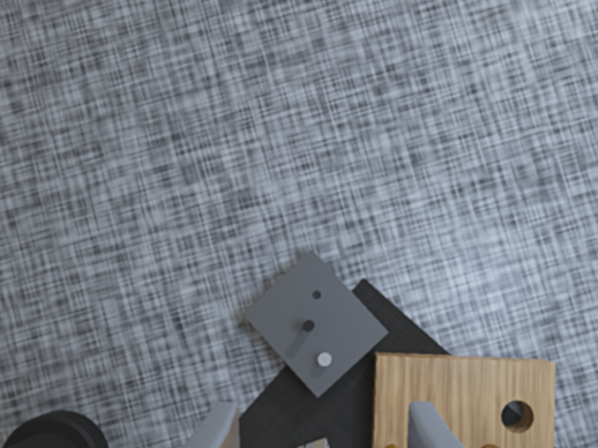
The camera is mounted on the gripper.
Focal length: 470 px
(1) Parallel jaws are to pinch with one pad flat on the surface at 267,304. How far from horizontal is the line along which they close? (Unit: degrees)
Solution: 90 deg.
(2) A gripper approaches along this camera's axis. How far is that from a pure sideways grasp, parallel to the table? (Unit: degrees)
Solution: 80 deg.
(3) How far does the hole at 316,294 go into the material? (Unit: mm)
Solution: 6 millimetres.
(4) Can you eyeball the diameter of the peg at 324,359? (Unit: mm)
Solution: 11 millimetres.
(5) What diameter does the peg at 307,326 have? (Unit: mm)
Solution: 9 millimetres.
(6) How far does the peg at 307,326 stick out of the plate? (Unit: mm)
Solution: 17 millimetres.
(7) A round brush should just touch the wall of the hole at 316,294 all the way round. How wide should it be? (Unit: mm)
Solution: 8 millimetres.
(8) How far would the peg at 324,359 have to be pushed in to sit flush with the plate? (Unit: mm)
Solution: 8 millimetres.
